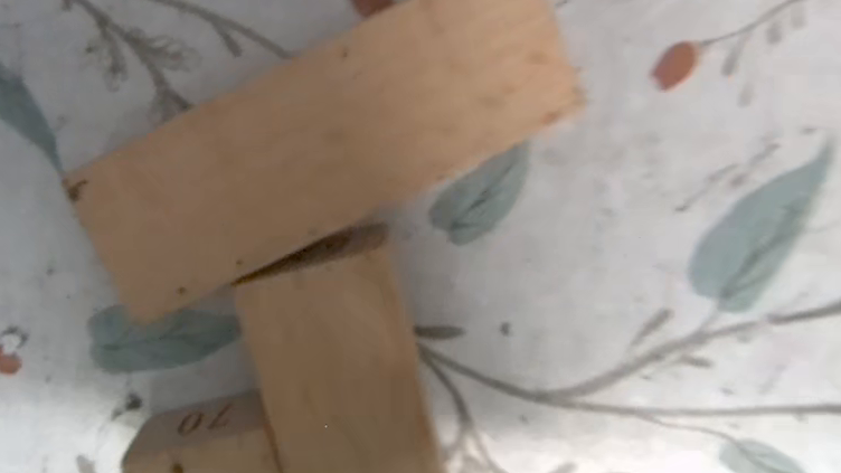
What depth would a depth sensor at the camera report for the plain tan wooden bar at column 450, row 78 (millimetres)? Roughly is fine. About 107 millimetres.
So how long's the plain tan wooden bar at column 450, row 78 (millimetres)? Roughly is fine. About 74 millimetres.
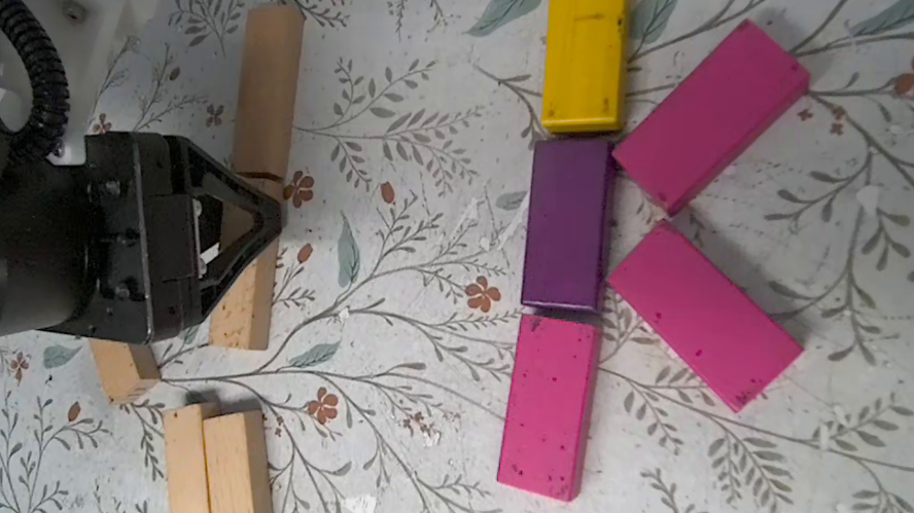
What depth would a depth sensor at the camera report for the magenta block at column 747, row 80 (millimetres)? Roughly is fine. About 235 millimetres.
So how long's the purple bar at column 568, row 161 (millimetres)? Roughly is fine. About 60 millimetres.
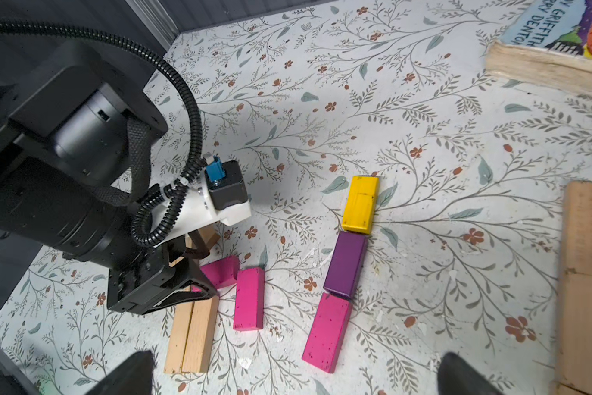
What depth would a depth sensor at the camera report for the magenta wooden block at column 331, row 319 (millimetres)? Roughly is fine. About 273 millimetres.
